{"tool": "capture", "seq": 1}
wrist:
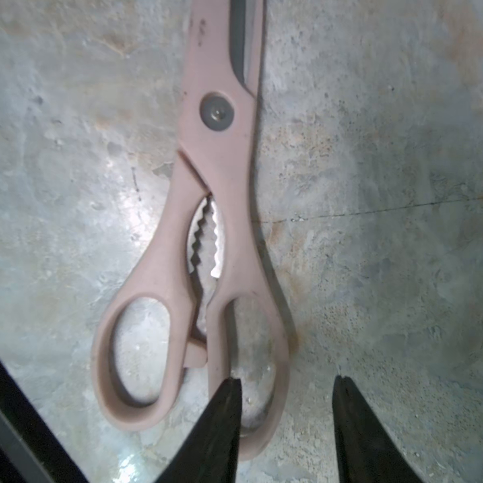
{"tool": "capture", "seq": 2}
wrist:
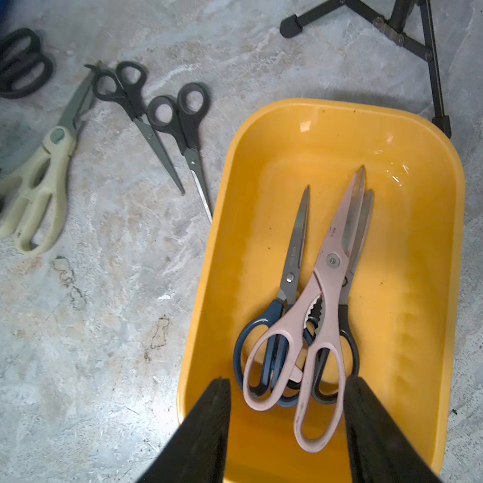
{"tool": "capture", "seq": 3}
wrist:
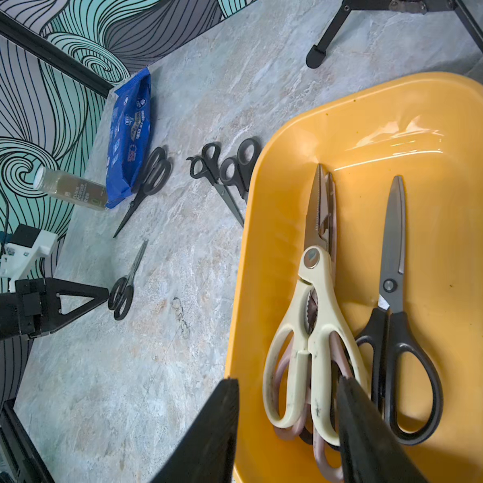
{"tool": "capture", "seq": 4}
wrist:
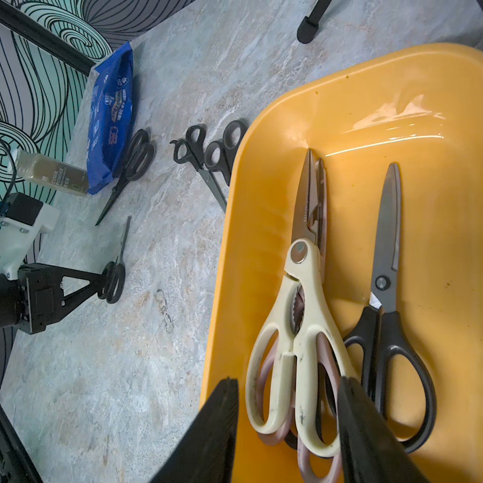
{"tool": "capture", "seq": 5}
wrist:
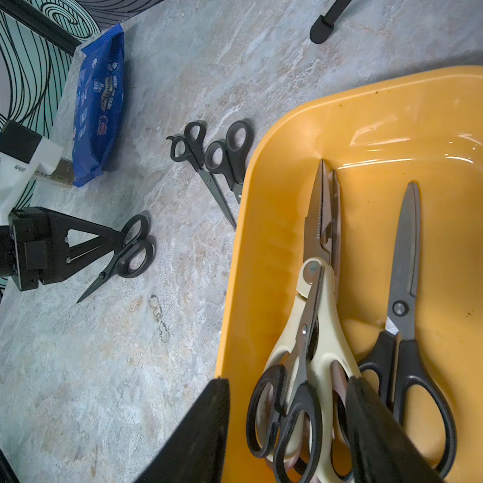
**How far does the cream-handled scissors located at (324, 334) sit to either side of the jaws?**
Centering the tool tip on the cream-handled scissors located at (324, 334) calls for a sideways translation of 2.5 cm to the right.

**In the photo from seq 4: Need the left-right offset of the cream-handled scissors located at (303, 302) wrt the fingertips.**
Lining my fingers up with the cream-handled scissors located at (303, 302) takes a sideways move of 1.4 cm to the right.

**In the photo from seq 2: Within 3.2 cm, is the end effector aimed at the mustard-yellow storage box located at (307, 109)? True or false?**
False

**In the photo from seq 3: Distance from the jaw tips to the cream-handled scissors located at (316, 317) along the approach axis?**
Looking down the gripper's axis, the fingertips are behind the cream-handled scissors located at (316, 317) by 9.2 cm.

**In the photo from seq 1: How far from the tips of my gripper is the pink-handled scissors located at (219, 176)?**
The distance separating the pink-handled scissors located at (219, 176) from the fingertips is 7.5 cm.

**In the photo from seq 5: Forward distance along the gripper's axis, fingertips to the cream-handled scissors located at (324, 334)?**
Counting only the direction the gripper points, the cream-handled scissors located at (324, 334) are ahead of the jaw tips by 6.3 cm.

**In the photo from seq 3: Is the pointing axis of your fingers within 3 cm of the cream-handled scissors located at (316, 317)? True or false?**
False

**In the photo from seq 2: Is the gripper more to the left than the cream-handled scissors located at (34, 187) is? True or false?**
False

